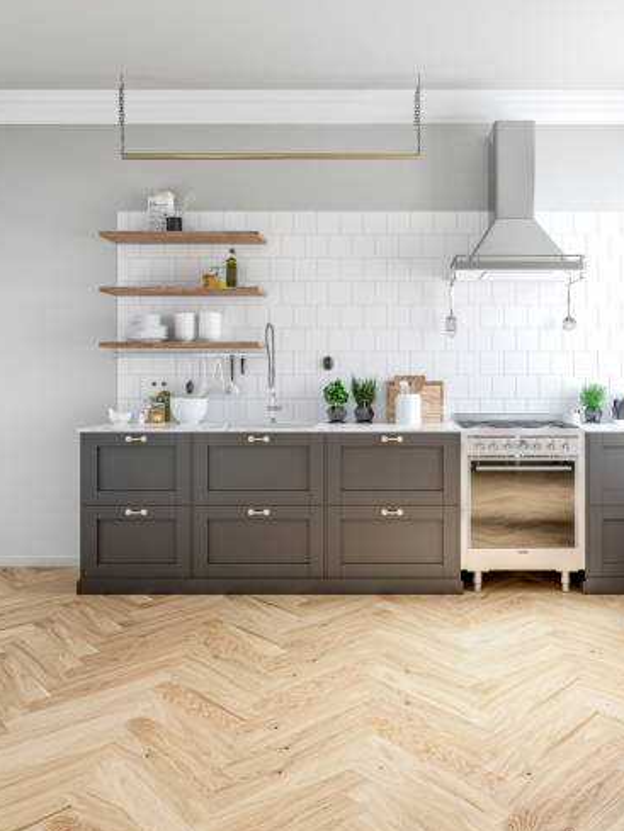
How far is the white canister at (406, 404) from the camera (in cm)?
420.3
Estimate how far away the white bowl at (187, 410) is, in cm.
419.9
